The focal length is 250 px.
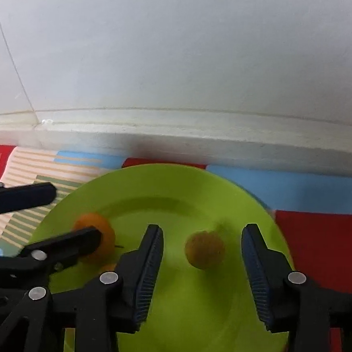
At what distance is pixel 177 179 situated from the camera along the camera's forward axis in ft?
0.728

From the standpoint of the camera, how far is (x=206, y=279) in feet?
0.551

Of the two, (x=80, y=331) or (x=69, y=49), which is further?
(x=69, y=49)

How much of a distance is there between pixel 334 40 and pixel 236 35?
75 millimetres

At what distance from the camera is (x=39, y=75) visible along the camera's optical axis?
0.237m

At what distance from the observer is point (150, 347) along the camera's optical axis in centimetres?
14.0

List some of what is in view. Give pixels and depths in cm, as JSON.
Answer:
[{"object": "small yellowish fruit", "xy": [204, 249], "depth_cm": 16.2}]

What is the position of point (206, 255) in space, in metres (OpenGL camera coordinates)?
(0.020, -0.054, -0.161)

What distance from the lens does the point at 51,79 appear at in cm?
23.7

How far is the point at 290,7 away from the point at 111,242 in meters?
0.210

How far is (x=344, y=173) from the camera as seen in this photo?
19.4 cm

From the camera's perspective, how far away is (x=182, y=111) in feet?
0.739

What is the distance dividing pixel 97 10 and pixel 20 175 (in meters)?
0.232

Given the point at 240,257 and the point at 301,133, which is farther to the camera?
the point at 301,133

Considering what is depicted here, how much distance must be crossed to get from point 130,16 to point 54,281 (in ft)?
0.736

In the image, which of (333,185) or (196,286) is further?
(333,185)

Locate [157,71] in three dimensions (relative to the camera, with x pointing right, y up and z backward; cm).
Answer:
(-1.7, 8.9, -20.0)

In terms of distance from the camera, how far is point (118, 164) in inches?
10.16
